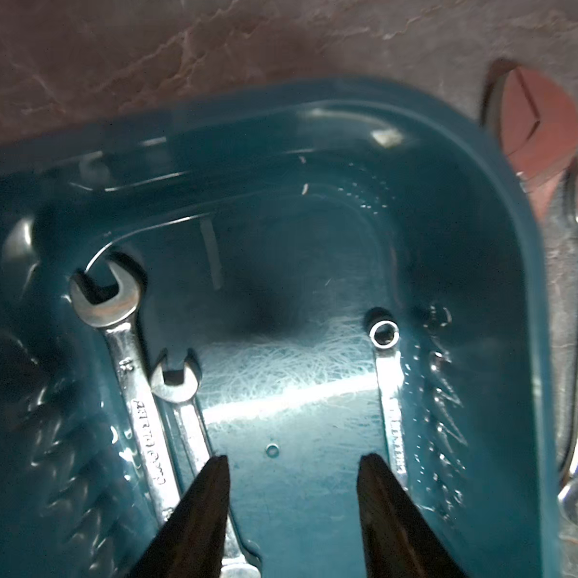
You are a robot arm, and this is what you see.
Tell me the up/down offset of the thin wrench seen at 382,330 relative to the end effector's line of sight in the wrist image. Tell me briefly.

Looks like 6 mm up.

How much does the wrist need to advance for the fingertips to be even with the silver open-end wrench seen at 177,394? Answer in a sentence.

That'd be 44 mm.

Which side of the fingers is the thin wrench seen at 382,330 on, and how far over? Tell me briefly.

39 mm to the right, more or less.

